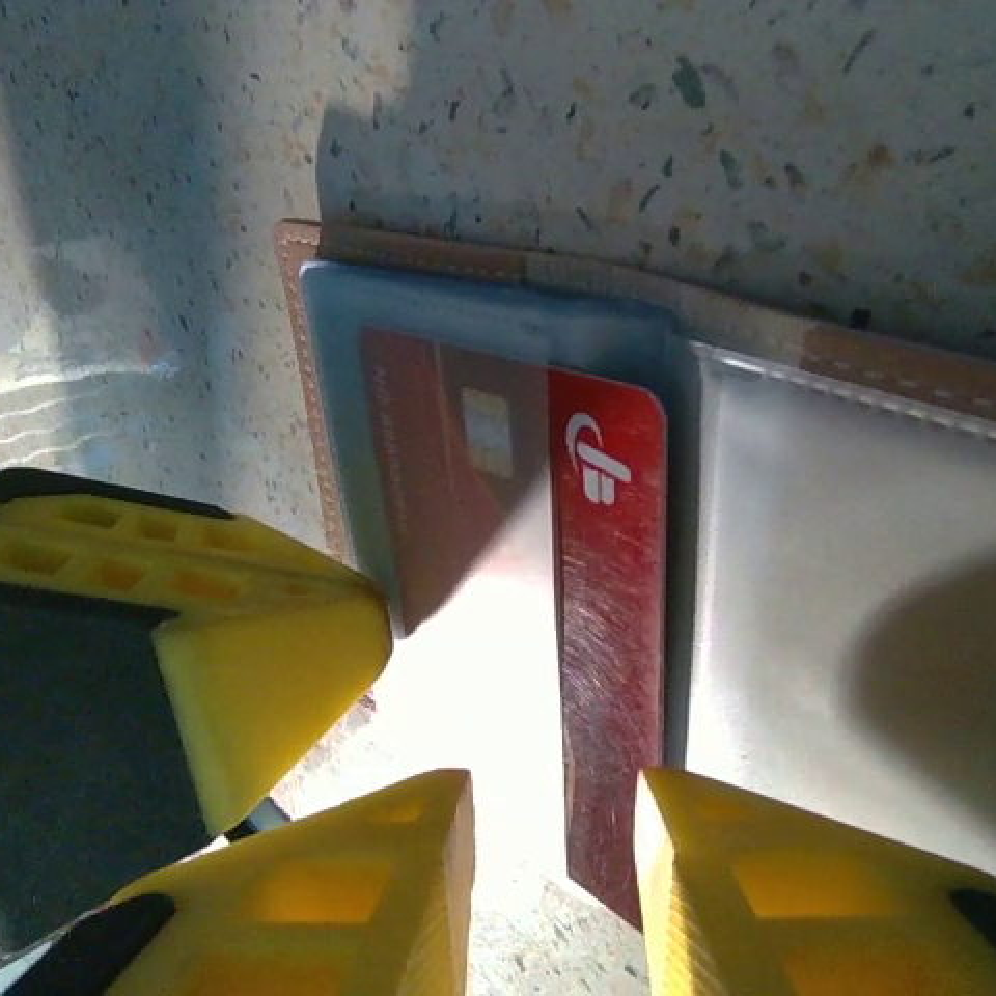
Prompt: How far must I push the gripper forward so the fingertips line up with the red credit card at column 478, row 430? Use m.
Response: 0.037 meters

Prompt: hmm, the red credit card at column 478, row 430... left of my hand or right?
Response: left

